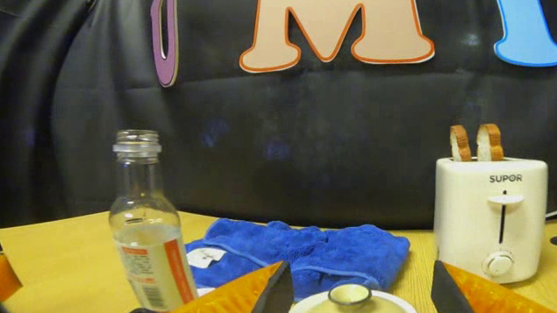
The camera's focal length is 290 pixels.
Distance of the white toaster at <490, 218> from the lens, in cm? Looks like 22.1 centimeters.
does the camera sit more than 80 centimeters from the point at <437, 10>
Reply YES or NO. NO.
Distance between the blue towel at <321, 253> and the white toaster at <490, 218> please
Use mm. ~223 millimeters
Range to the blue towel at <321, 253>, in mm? The camera is 355 millimeters from the blue towel at <321, 253>.
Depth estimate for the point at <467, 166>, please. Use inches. Estimated at 9.6 inches.
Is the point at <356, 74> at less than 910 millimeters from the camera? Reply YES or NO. YES.
